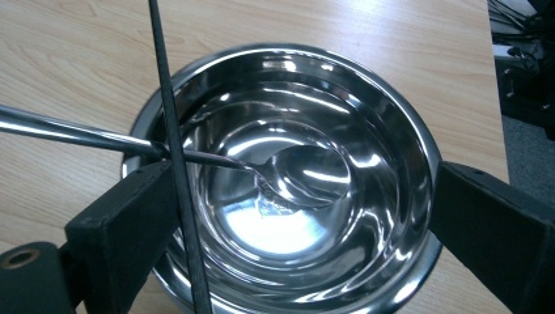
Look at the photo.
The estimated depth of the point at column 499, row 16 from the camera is 141 centimeters.
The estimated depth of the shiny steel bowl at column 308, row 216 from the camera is 15 centimeters.
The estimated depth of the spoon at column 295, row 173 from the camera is 15 centimeters.
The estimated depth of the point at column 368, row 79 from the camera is 15 centimeters.
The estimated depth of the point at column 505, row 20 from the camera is 140 centimeters.
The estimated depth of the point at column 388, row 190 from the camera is 14 centimeters.
